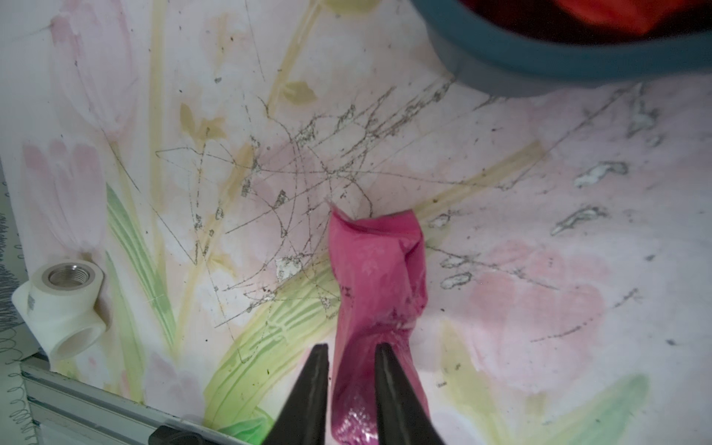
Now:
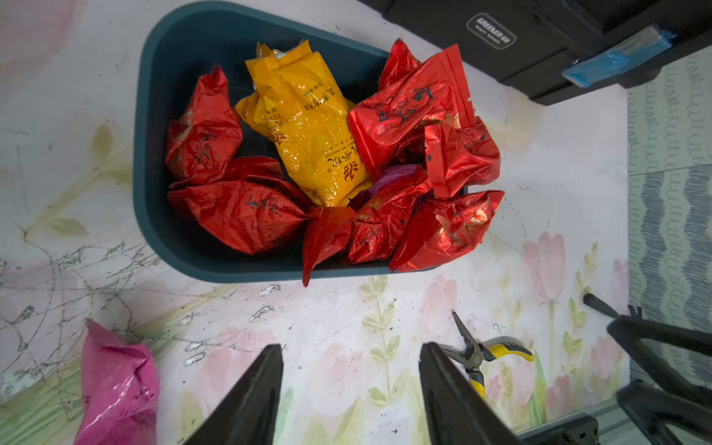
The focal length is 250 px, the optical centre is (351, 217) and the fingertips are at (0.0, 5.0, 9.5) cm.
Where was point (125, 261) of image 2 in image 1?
[358, 132]
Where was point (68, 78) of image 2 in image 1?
out of view
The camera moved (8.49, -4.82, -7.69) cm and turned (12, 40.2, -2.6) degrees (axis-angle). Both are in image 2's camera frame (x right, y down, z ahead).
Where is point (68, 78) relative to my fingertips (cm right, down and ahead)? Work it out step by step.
In image 1: out of view, so can't triangulate
Estimated depth ~ 17.6 cm
Right of the camera ~ -20.1 cm
Down from the camera ~ -9.2 cm
Offset = (right, down, depth) - fingertips = (-20.1, -9.2, 17.6) - (0.0, 5.0, 9.5) = (-20.1, -14.2, 8.1) cm
Between the fingers? no
